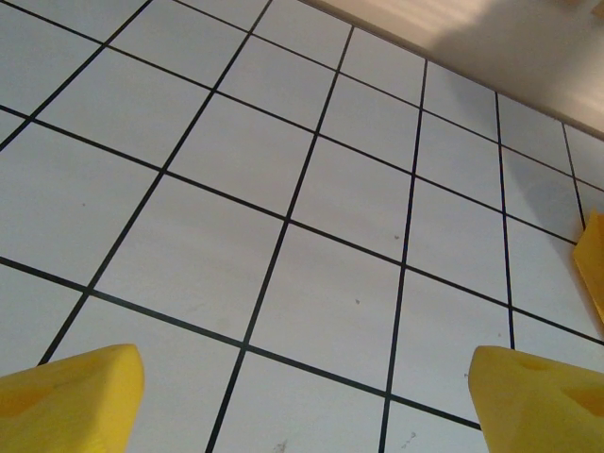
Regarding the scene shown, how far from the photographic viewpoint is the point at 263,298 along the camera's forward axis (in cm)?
25.1

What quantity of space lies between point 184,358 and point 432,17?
0.47 metres

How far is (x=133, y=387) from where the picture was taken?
90 millimetres

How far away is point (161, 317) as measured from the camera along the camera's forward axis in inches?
8.91

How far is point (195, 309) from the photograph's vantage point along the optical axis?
0.769 ft

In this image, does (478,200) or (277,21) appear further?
(277,21)

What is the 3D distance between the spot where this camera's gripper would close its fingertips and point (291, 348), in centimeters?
15.2

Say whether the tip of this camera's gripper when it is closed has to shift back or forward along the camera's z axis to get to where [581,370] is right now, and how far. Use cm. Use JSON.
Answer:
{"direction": "back", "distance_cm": 1.8}

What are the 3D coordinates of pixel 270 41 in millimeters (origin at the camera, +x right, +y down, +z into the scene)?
(-31, -196, 389)

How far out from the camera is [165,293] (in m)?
0.23

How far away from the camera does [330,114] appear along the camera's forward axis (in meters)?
0.36

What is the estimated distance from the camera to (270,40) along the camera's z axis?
0.39 m

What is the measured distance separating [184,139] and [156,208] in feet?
0.22

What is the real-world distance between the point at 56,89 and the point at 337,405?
30.7 cm

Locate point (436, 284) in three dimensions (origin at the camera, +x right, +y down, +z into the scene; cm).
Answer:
(10.9, 4.5, 29.7)

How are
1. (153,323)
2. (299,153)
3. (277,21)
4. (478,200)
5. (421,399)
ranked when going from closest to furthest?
(153,323), (421,399), (299,153), (478,200), (277,21)

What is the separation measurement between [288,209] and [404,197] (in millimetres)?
112

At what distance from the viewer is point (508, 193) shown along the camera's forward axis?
0.38 m

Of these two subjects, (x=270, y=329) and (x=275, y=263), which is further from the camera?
(x=275, y=263)

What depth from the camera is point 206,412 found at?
0.21 metres

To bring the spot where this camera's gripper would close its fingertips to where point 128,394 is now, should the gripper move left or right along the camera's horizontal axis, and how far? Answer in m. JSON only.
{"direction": "left", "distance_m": 0.042}

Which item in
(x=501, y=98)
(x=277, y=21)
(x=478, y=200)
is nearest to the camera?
(x=478, y=200)

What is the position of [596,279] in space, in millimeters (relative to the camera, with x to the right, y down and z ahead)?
(278, 48, 346)

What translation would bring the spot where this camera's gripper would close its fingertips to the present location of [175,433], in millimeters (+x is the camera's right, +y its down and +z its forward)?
(-69, 76, 106)

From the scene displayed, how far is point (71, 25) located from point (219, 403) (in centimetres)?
33.4

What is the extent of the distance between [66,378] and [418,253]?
0.28 meters

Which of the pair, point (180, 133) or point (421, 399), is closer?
point (421, 399)
